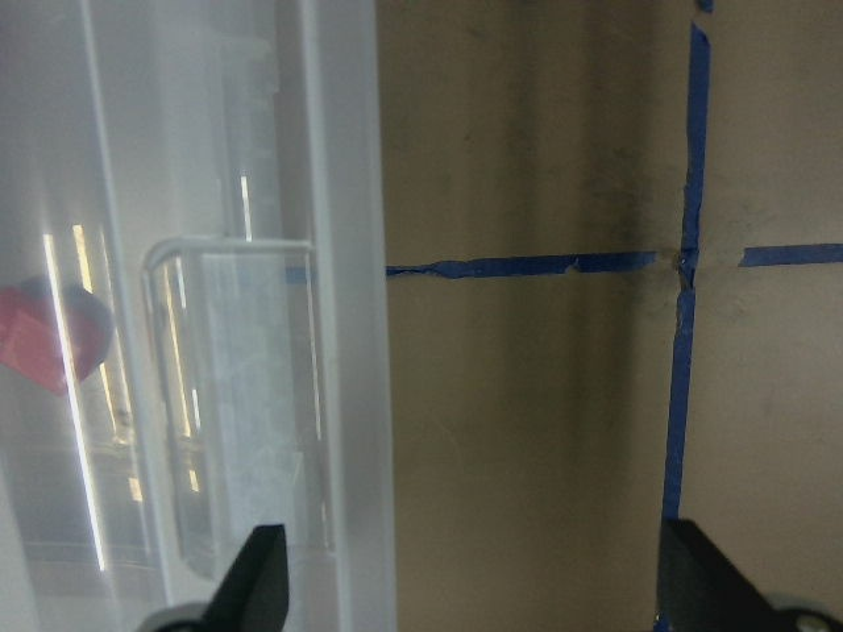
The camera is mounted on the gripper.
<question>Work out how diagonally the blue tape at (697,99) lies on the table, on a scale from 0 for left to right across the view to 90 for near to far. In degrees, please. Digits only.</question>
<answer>88</answer>
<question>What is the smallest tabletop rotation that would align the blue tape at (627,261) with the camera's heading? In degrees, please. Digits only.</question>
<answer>83</answer>
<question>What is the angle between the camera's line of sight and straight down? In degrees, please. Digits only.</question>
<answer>15</answer>
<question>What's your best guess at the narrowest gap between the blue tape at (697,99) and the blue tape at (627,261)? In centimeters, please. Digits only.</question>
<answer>1.1</answer>
